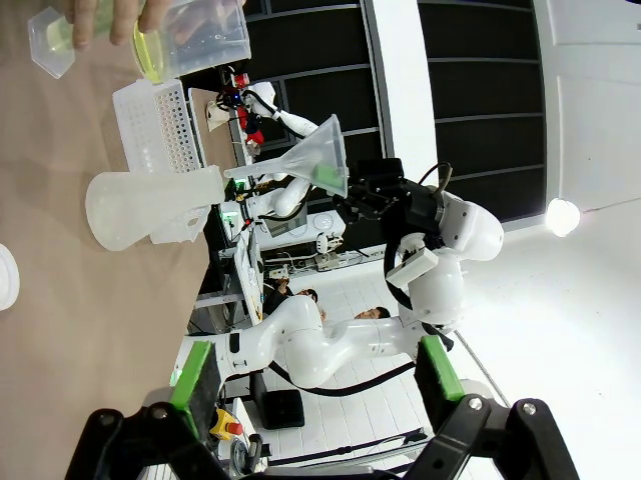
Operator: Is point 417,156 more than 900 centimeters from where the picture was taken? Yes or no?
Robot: No
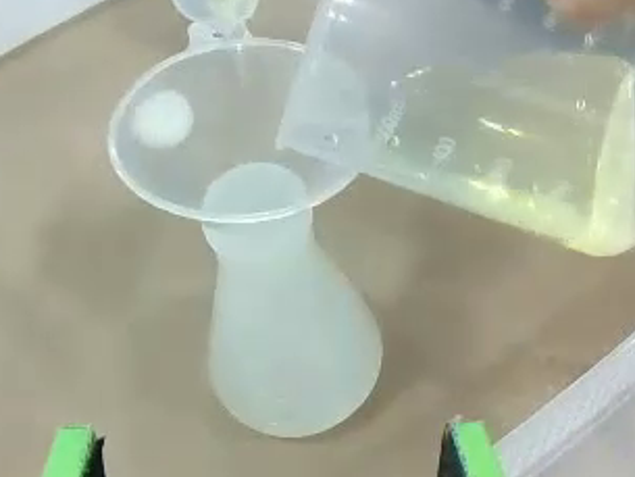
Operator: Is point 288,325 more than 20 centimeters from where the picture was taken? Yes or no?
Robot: Yes
